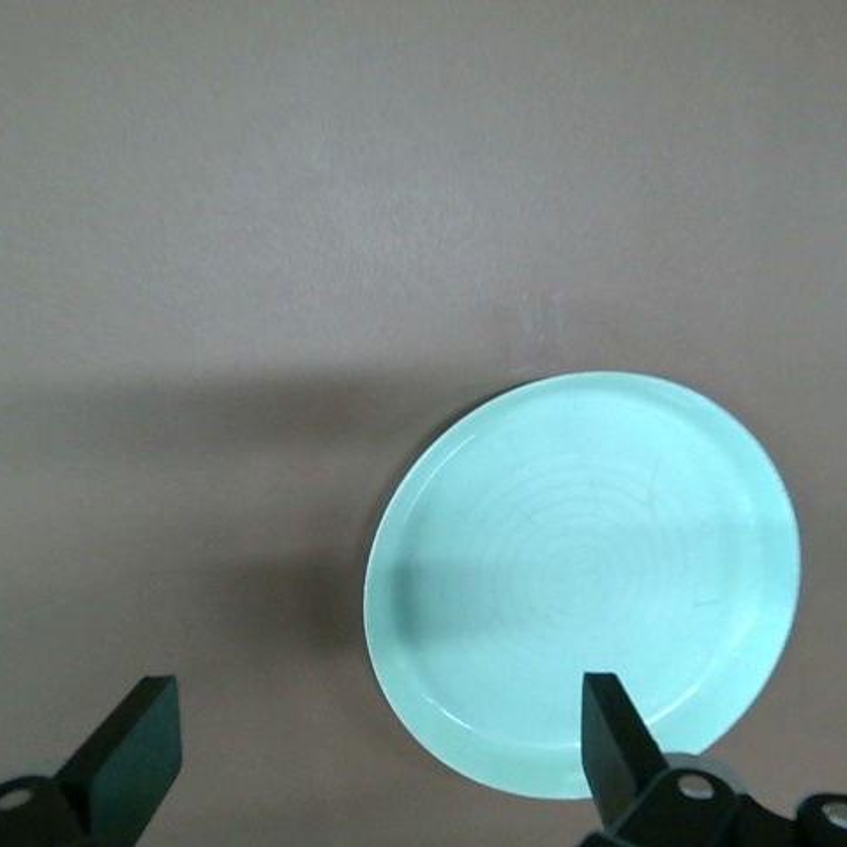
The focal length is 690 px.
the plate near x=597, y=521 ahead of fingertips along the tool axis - 0.13 metres.
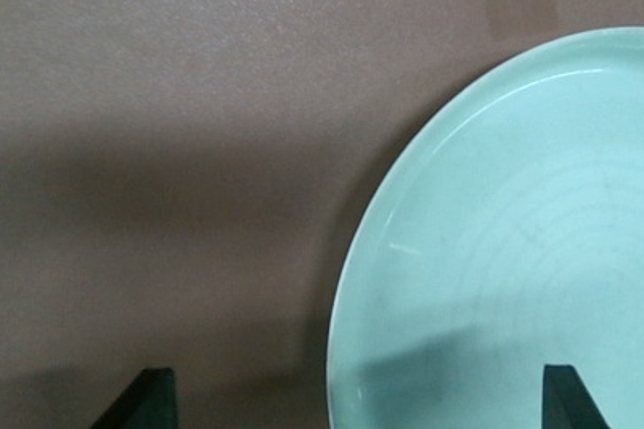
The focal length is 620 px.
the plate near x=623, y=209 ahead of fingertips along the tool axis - 0.04 metres.
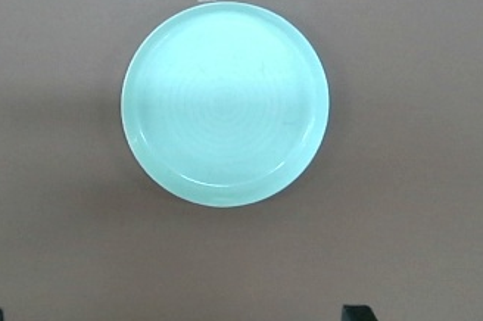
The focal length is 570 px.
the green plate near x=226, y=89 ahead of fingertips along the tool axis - 0.36 metres.
